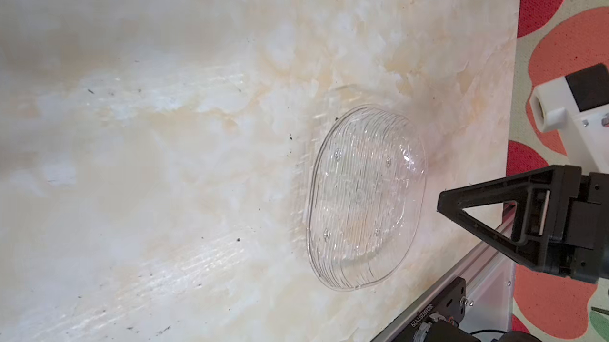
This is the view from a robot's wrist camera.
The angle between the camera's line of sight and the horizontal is 53°.
